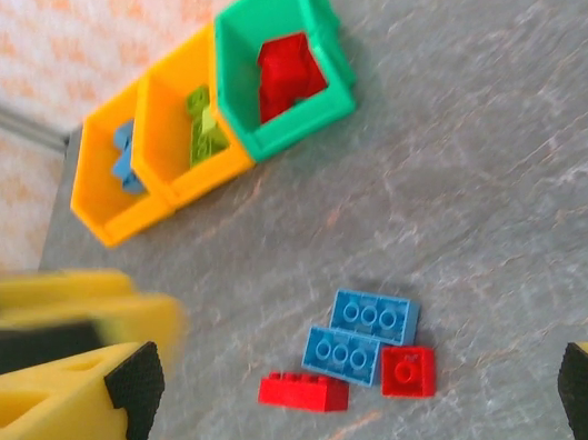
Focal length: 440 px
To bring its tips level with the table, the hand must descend 0.23 metres.
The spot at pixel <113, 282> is 0.18 metres above the table.
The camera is 0.31 metres above the table.
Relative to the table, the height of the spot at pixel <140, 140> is 0.08 metres.
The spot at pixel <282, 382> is 0.03 metres above the table.
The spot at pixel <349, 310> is 0.02 metres above the table.
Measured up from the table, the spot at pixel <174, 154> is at 0.04 metres.
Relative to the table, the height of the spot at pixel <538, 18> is 0.00 metres.
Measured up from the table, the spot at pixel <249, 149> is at 0.04 metres.
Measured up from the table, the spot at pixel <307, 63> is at 0.03 metres.
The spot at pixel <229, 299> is 0.00 metres above the table.
